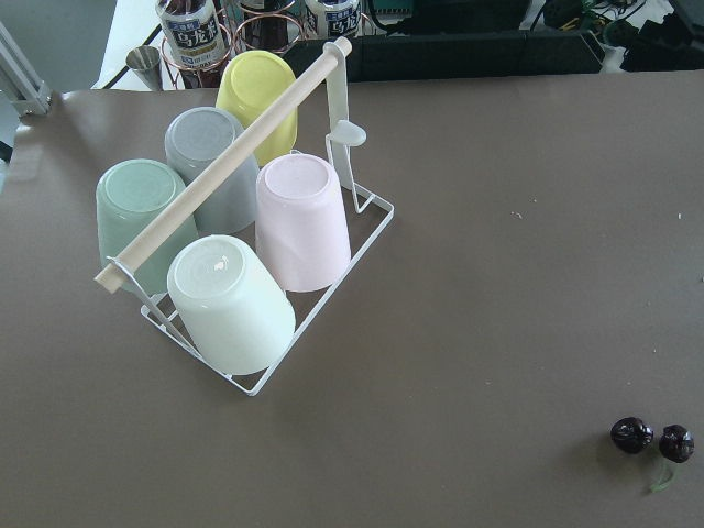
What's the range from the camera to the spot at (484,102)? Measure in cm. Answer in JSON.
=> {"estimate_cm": 59}
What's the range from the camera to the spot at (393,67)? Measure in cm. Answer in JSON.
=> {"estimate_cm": 59}
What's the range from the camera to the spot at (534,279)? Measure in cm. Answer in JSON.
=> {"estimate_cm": 49}
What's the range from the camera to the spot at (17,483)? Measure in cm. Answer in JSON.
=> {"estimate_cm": 41}
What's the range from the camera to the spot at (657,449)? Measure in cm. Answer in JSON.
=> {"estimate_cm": 42}
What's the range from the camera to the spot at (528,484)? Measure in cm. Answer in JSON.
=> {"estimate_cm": 41}
